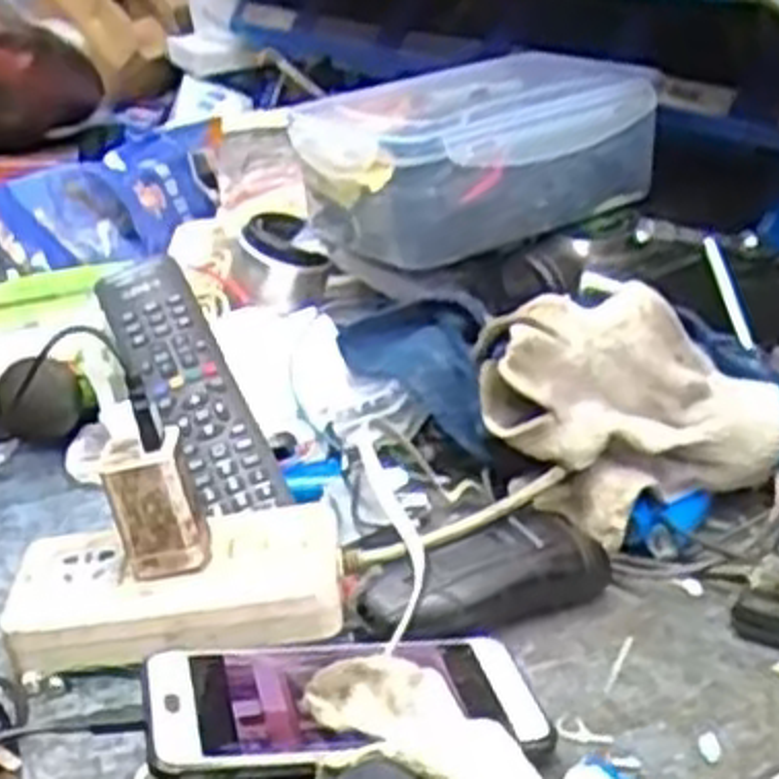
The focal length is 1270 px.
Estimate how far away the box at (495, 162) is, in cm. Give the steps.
Edges: (306, 192), (657, 107)
Actual size ≈ 21.2 cm
Size in the image = √((657 - 306)² + (192 - 107)²) = 361 px
Depth = focal length × actual size / size in the image = 1270 × 21.2 / 361 = 74.6 cm
